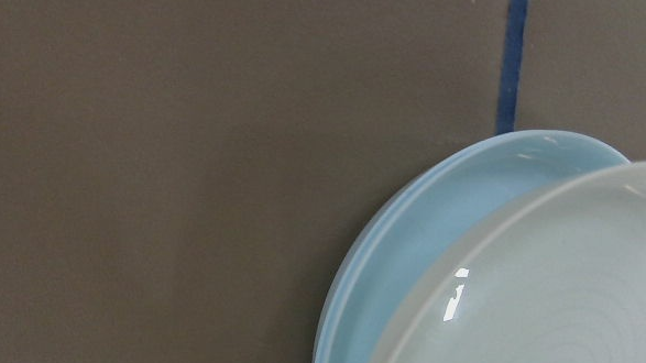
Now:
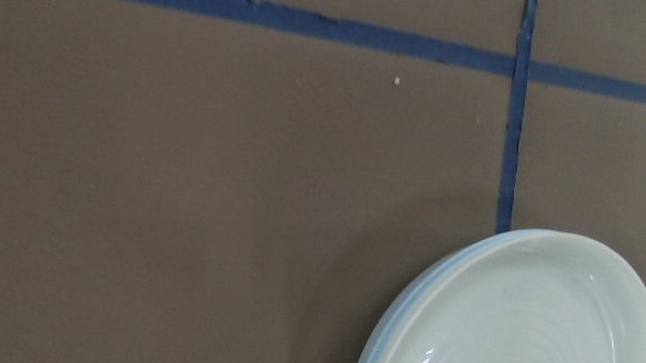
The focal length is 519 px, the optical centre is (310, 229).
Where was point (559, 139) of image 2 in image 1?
[571, 27]
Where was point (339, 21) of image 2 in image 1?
out of view
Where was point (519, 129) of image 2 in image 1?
[524, 13]
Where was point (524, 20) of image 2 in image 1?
out of view
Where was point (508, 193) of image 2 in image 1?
[510, 92]
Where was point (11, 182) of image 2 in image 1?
out of view
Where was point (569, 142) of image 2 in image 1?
[583, 32]
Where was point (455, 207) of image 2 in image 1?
[445, 108]
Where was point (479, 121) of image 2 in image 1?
[474, 1]
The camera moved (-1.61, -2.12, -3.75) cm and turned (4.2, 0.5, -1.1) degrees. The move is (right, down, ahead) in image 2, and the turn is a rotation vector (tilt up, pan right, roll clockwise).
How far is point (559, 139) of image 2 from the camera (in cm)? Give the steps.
In image 1: (571, 27)
Lens distortion: small
Corrected for the turn = (571, 27) rotated by (-4.2, -0.5, 1.1) degrees = (562, 75)
Parallax in y = 75 - 139 = -64 px
Pixels from centre = 75 - 229 = -154 px
Depth = (focal length · move down - pixels from centre · move ahead) / parallax = (519 · (-2.12) - (-154) · (-3.75)) / (-64) = (-1100.28 - 577.5) / (-64) = -1677.78 / (-64) = 26.2 cm
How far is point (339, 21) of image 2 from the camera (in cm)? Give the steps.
In image 1: out of view, so can't triangulate
Depth ≈ 21.2 cm
